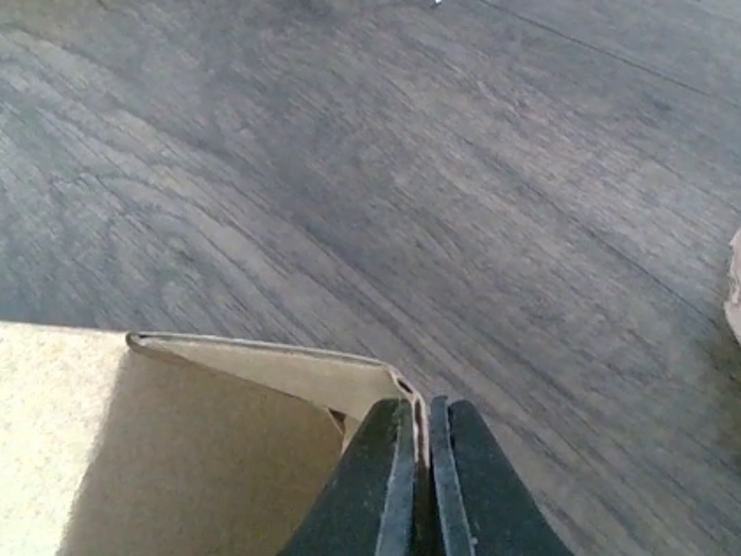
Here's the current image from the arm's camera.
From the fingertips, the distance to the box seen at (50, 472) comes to 4.6 cm.
